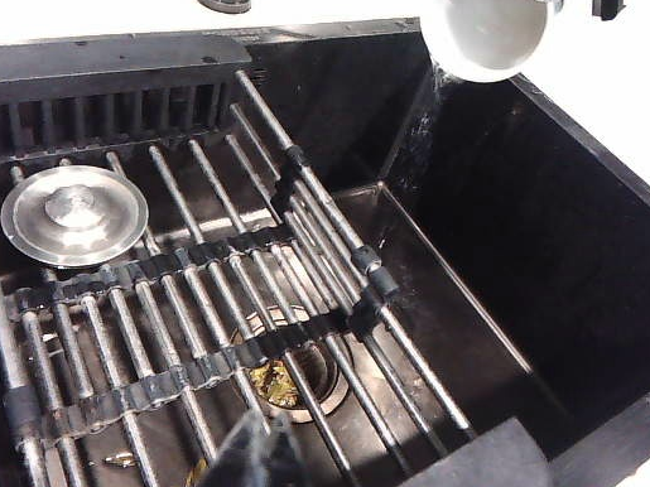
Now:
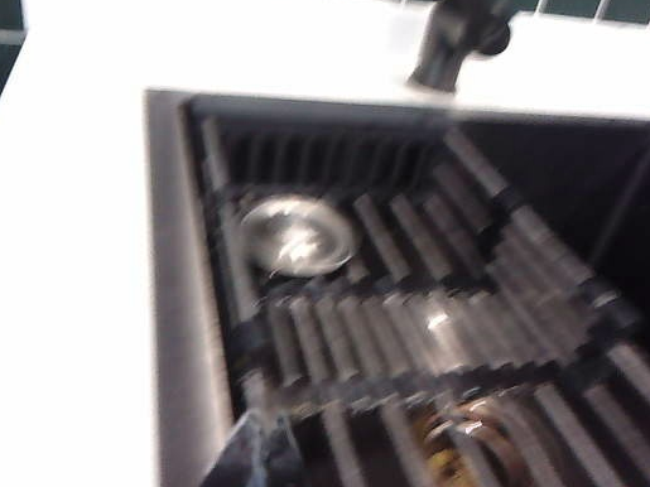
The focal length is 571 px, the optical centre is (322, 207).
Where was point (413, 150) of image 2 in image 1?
[205, 89]
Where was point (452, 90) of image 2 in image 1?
[245, 1]
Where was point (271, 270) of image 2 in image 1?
[58, 262]
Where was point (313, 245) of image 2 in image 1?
[103, 222]
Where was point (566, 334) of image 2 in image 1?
[349, 287]
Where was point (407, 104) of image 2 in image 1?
[192, 30]
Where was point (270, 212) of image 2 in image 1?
[48, 189]
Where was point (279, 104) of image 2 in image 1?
[35, 59]
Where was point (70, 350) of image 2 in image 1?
out of view
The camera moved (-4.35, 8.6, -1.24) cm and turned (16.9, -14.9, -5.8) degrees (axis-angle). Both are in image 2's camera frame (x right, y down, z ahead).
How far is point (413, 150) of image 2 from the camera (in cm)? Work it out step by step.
In image 1: (205, 89)
Lens distortion: small
With the camera's turn undone = (205, 89) rotated by (-16.9, 14.9, 5.8) degrees = (360, 257)
Disparity in y = 257 - 150 = 107 px
Pixels from centre = 257 - 207 = 50 px
Depth = (focal length · move down - pixels from centre · move ahead) / disparity = (571 · 8.6 - 50 · (-1.24)) / 107 = (4910.6 - (-62)) / 107 = 4972.6 / 107 = 46.5 cm
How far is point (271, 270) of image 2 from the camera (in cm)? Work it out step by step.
In image 1: (58, 262)
Lens distortion: small
With the camera's turn undone = (58, 262) rotated by (-16.9, 14.9, 5.8) degrees = (199, 410)
Disparity in y = 410 - 270 = 140 px
Pixels from centre = 410 - 207 = 203 px
Depth = (focal length · move down - pixels from centre · move ahead) / disparity = (571 · 8.6 - 203 · (-1.24)) / 140 = (4910.6 - (-251.72)) / 140 = 5162.32 / 140 = 36.9 cm
